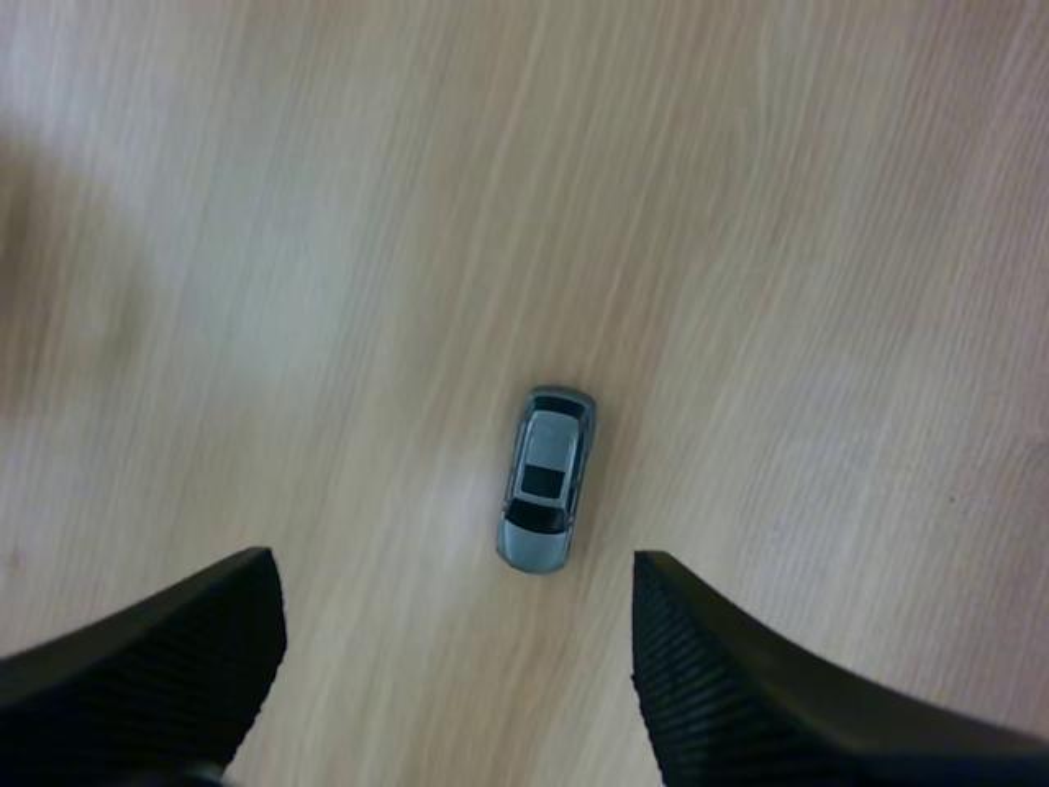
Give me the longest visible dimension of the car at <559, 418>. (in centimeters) 6.8cm
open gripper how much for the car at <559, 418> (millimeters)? 25mm
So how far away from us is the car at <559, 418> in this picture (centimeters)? 22.2cm
